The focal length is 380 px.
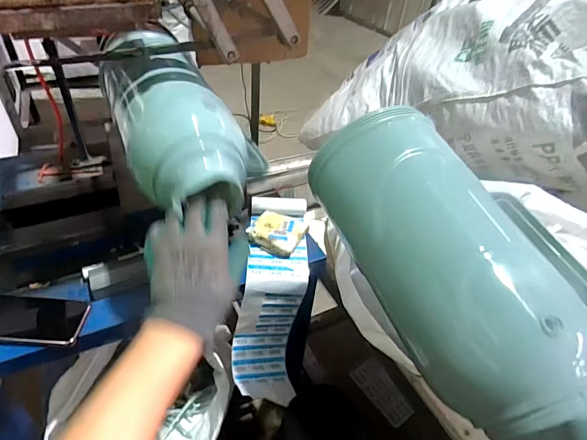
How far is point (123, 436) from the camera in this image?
0.29 metres

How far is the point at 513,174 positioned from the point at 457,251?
70.9cm

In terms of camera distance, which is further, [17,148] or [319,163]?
[17,148]

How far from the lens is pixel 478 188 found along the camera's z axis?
402 millimetres

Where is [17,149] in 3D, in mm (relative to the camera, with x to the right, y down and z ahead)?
(-1382, -353, 1763)

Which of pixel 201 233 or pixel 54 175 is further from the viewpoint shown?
pixel 54 175

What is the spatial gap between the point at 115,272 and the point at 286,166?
387 mm

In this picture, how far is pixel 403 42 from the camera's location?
1.25 metres

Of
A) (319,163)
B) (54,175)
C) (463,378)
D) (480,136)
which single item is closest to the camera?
(463,378)

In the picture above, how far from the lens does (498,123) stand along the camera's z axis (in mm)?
887

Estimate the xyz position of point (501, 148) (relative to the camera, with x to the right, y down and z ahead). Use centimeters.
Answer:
(47.5, -16.4, 91.4)

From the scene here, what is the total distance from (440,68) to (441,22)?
25.5cm

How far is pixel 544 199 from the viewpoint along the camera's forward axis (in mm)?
627

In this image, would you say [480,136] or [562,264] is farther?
[480,136]

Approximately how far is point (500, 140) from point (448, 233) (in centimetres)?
64.2

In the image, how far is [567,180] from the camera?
3.037ft

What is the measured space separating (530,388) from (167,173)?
0.38 m

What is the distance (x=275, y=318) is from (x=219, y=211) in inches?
13.92

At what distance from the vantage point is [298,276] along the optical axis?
67.5 centimetres

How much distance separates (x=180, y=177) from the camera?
15.54 inches

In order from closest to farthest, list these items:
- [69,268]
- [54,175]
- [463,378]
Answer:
[463,378], [69,268], [54,175]

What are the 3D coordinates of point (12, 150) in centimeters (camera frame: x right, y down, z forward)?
(-139.5, -34.8, 174.8)

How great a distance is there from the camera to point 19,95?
2013mm
